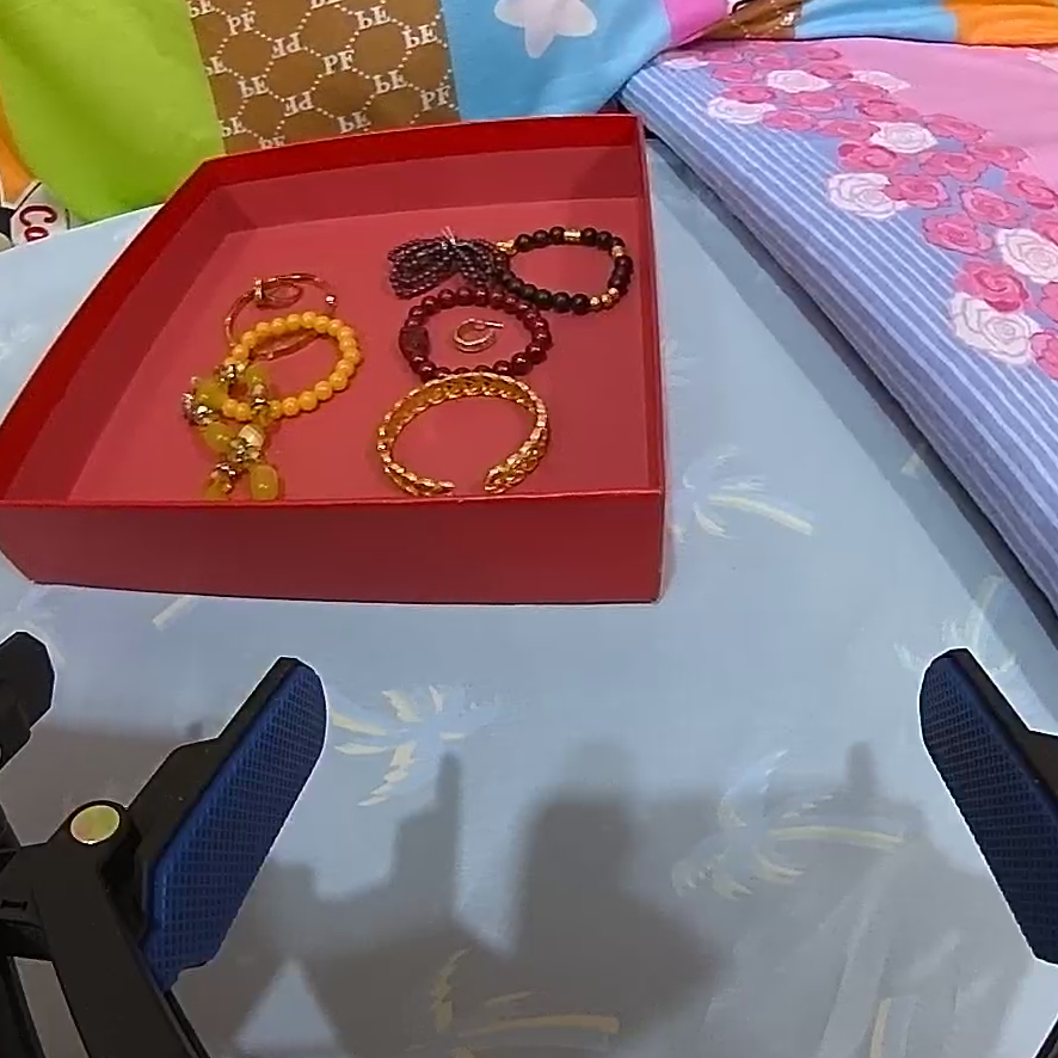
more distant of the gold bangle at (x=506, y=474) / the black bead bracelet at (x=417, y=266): black bead bracelet
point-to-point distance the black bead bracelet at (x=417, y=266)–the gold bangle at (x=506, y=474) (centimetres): 14
